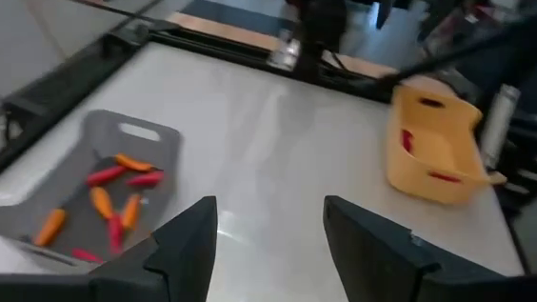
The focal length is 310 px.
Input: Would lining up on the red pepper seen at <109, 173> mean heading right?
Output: No
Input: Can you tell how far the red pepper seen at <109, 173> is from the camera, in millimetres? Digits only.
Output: 430
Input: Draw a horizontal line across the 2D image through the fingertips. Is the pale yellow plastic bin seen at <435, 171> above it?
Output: Yes
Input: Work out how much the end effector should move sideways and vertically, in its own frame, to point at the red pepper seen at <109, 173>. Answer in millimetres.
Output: 197 to the left / 108 down
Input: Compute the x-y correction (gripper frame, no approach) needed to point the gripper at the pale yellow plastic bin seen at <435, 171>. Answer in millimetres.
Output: 258 to the right / 103 down
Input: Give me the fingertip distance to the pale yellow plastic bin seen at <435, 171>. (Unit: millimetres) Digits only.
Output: 409
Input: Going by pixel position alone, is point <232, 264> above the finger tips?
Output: No
